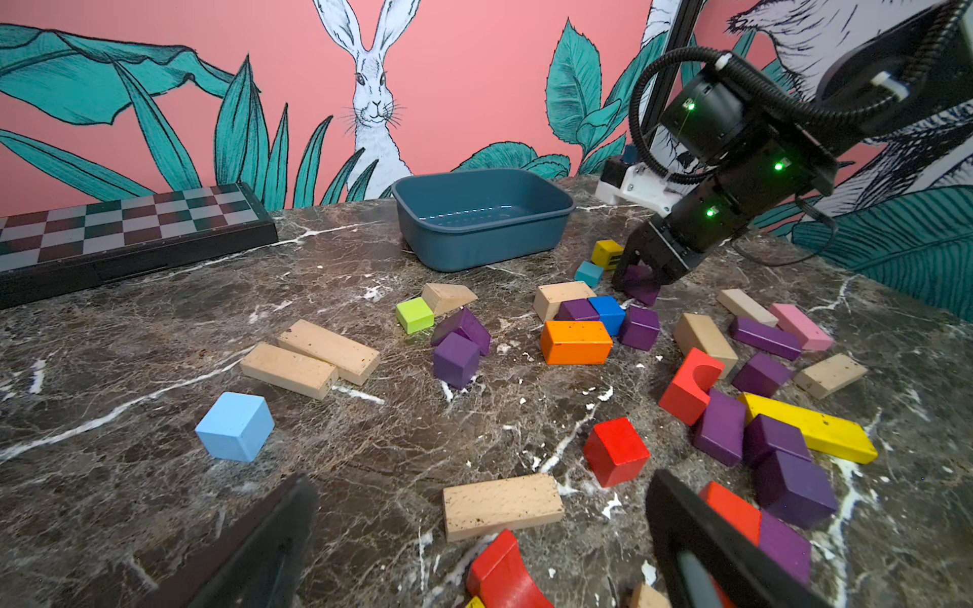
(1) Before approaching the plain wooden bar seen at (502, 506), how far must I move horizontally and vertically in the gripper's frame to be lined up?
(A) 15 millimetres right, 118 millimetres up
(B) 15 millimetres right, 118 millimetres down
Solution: (B)
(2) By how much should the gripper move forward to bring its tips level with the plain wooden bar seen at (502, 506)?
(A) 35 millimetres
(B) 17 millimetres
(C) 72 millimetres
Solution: (C)
